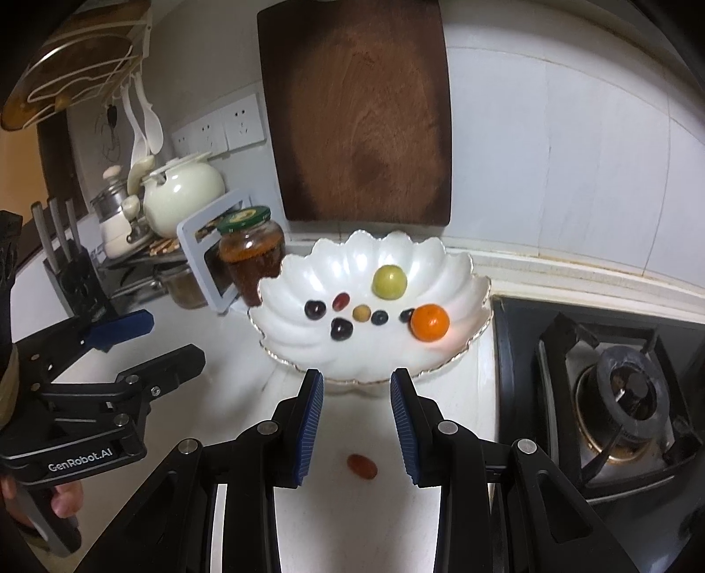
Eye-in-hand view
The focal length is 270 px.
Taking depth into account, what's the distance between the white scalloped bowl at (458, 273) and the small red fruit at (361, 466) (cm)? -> Just about 26.6 cm.
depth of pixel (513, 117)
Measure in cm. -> Pixel (513, 117) sits about 25.4 cm away.
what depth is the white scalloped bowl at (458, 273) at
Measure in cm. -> 34.7 cm.
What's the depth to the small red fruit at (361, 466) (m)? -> I'd say 0.202 m.
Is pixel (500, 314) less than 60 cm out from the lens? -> yep
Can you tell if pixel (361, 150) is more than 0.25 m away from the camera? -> yep
